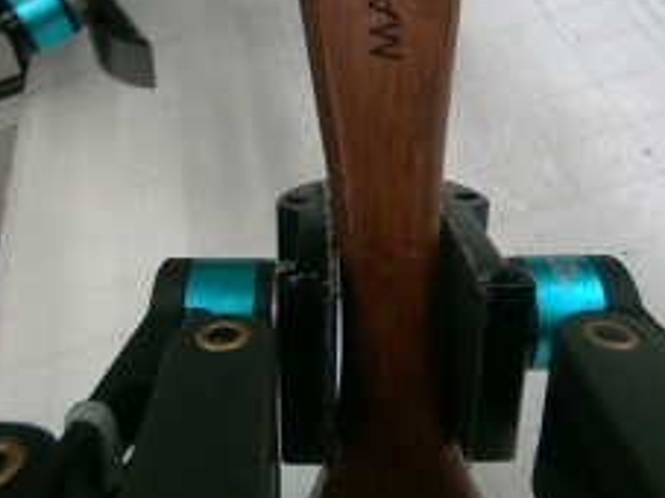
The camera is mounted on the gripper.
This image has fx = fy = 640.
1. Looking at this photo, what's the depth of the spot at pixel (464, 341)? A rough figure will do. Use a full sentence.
The spot at pixel (464, 341) sits 8 centimeters from the camera.
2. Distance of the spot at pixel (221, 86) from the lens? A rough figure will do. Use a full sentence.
The camera sees the spot at pixel (221, 86) at a depth of 25 centimeters.
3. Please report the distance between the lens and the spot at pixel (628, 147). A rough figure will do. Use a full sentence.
From the lens, the spot at pixel (628, 147) is about 19 centimeters away.
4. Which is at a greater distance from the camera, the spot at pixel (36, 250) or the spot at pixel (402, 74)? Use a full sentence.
Measured from the camera, the farther of the spot at pixel (36, 250) and the spot at pixel (402, 74) is the spot at pixel (36, 250).
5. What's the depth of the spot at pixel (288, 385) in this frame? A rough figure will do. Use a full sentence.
The distance from the camera to the spot at pixel (288, 385) is 8 centimeters.
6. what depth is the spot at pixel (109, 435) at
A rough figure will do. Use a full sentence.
In camera coordinates, the spot at pixel (109, 435) has a depth of 7 centimeters.
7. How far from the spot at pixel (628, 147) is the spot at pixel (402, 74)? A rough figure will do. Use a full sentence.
A string stretched from the spot at pixel (402, 74) to the spot at pixel (628, 147) would measure 13 centimeters.
